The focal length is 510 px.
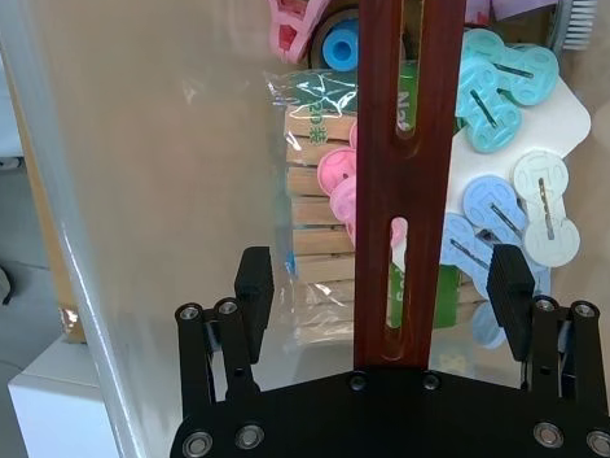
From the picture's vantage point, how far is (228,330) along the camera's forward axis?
0.492ft

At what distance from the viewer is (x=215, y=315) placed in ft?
0.51

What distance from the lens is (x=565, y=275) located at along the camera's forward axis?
0.28 metres

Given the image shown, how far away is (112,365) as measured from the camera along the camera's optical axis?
189 millimetres

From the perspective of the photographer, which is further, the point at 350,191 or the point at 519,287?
the point at 350,191

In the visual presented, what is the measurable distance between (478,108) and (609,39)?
0.07 m

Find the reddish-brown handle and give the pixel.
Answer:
[374,68]

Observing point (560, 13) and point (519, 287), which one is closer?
point (519, 287)

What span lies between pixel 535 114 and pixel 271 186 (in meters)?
0.15

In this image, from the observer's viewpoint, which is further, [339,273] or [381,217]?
[339,273]

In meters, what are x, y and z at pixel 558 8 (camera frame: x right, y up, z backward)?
(0.116, 0.101, -0.219)

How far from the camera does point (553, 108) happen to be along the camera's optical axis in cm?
23.4

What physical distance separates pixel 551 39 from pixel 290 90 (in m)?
0.13

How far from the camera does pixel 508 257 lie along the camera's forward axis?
16.4 centimetres

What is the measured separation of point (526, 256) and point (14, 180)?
0.90 meters

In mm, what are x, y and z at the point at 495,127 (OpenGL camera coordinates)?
(91, 48, -235)

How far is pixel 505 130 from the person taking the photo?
236 millimetres

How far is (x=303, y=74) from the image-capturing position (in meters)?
0.25
